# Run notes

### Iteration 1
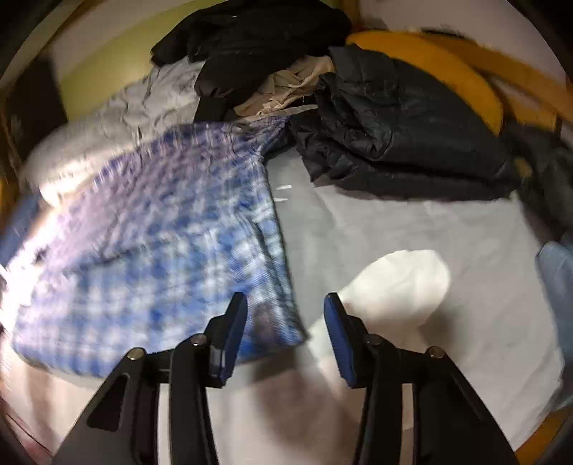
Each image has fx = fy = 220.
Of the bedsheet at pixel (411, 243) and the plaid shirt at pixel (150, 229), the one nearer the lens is the bedsheet.

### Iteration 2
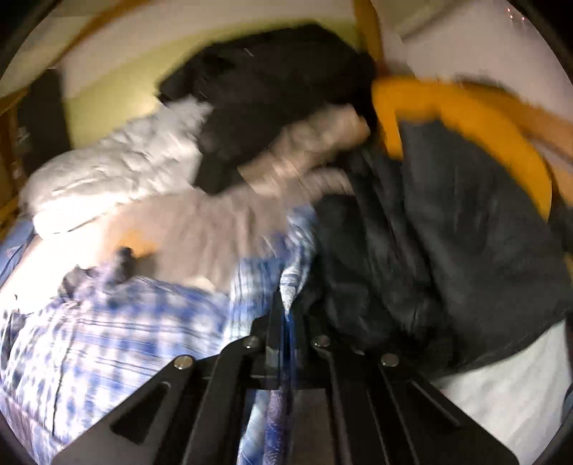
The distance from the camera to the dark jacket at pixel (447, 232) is 10cm.
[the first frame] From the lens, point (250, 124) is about 45cm away.
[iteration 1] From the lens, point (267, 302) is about 15cm away.

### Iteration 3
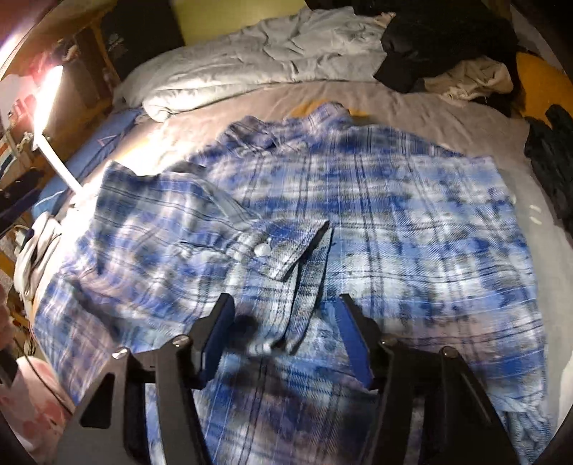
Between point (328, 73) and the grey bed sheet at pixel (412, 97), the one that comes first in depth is the grey bed sheet at pixel (412, 97).
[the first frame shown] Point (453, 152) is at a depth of 15cm.

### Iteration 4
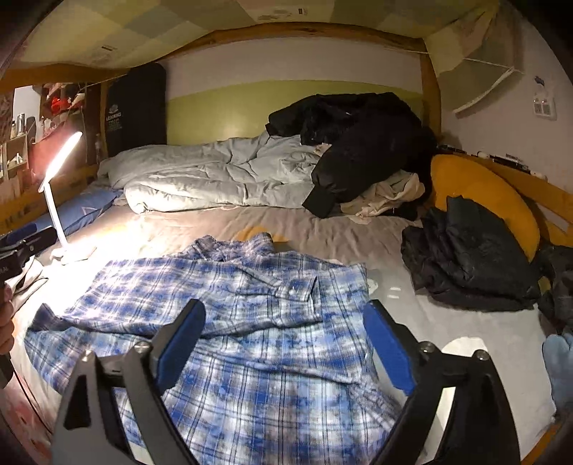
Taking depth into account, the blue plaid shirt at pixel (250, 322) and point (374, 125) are 73cm apart.
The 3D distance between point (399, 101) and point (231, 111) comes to 83cm.
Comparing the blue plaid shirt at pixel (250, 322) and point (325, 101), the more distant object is point (325, 101).

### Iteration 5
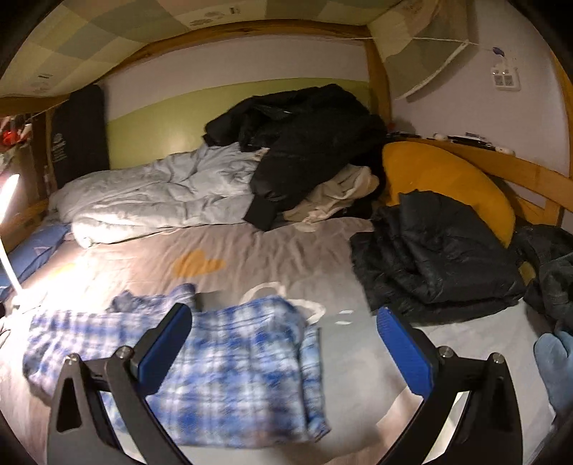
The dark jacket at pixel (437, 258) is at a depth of 24cm.
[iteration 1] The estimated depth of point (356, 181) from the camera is 20cm.
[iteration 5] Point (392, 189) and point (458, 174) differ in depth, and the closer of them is point (458, 174).
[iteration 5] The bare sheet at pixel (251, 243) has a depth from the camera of 55cm.
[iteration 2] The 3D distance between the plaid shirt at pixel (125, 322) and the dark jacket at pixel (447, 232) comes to 31cm.
